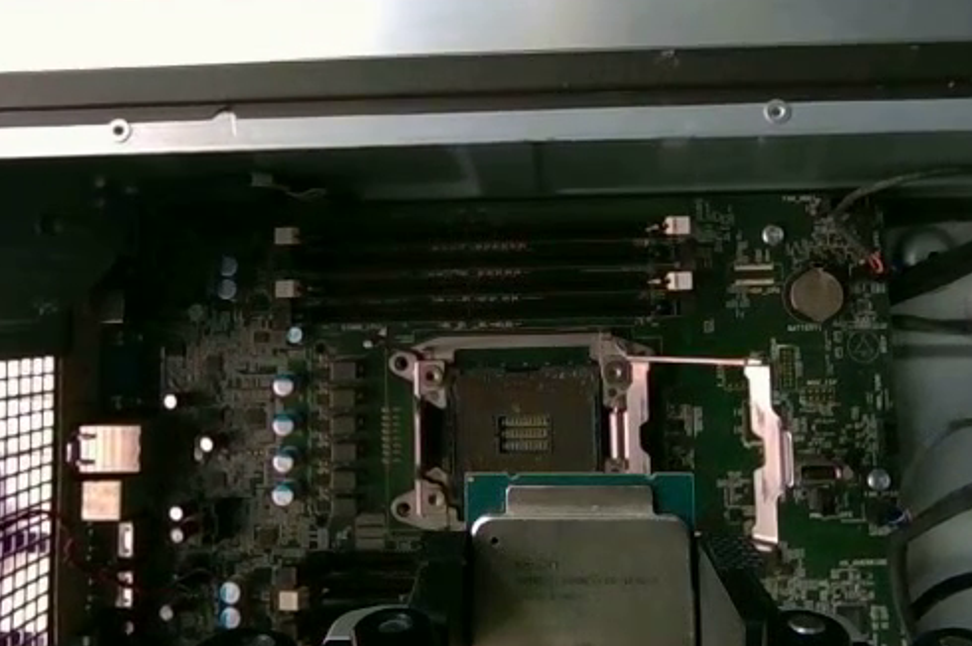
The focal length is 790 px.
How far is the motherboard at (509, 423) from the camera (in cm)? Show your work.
Actual size ≈ 28.2 cm
Edge pixels: (160, 425), (892, 422)
Size in pixels = sqrt((892 - 160)^2 + (425 - 422)^2) = 732 px
Distance from the camera = focal length * actual size / size in pixels = 790 * 28.2 / 732 = 30.4 cm
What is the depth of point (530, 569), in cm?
13.9
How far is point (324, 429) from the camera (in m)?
0.31
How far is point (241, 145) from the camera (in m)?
0.17
